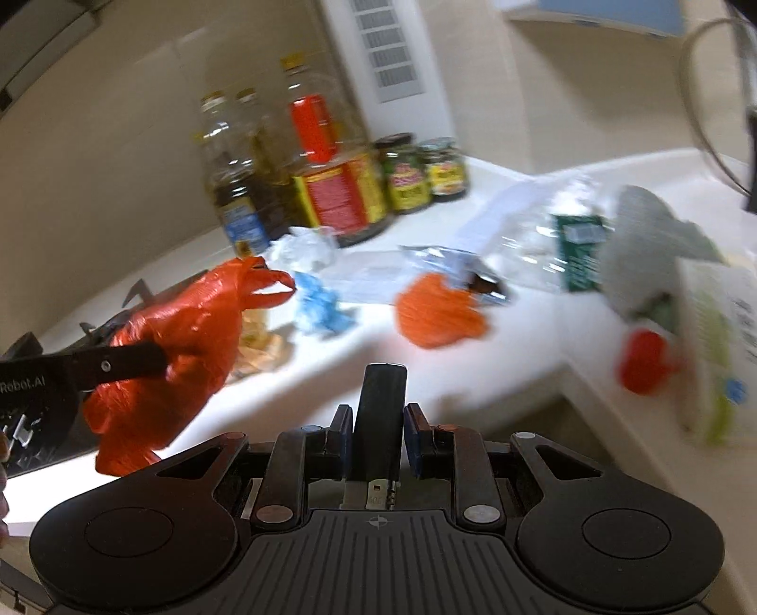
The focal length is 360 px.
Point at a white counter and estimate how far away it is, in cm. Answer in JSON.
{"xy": [330, 364], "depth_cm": 31.1}
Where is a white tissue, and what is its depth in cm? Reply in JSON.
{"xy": [302, 248], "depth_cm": 44.8}
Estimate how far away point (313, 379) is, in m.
0.30
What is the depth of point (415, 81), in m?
0.49
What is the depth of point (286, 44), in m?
0.51
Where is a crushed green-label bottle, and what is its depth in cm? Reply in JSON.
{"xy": [576, 246], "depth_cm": 29.1}
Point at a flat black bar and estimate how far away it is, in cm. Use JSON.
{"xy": [381, 393], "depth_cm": 14.1}
